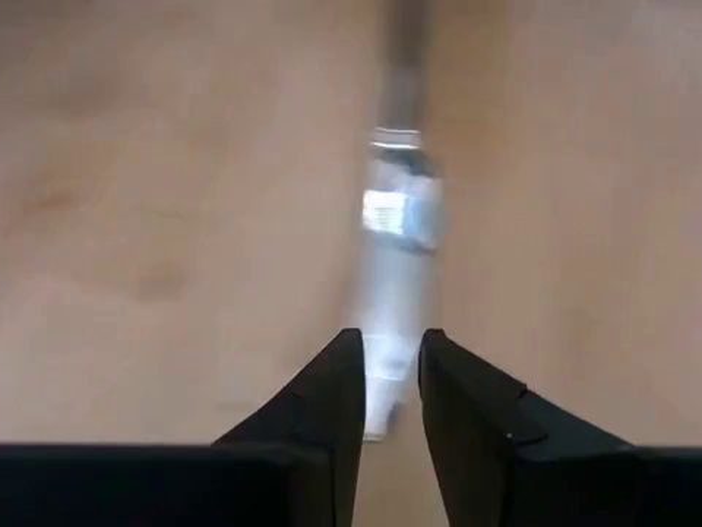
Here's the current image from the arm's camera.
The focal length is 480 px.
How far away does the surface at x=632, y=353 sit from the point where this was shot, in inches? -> 6.1in
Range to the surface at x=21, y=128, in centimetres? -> 18.6cm
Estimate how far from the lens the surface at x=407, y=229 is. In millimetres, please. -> 173mm
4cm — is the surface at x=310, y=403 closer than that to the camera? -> No
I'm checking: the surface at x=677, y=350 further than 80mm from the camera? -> Yes
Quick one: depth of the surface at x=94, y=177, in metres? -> 0.177m
